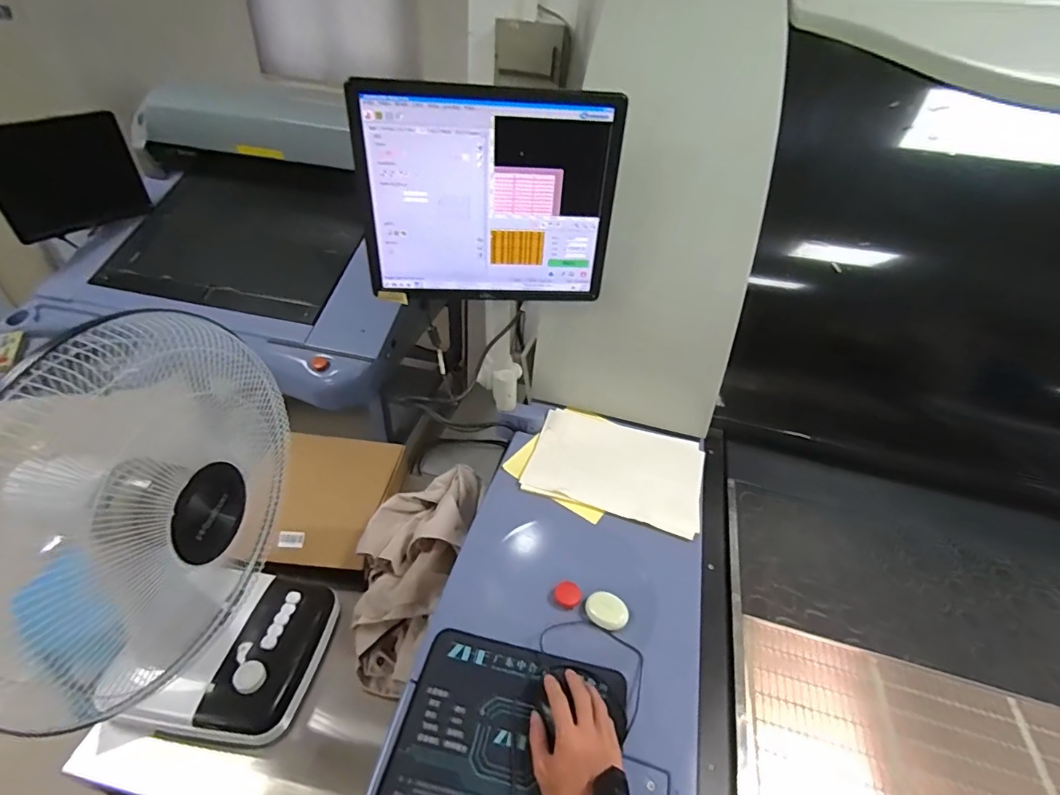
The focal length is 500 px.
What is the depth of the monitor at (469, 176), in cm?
75.9
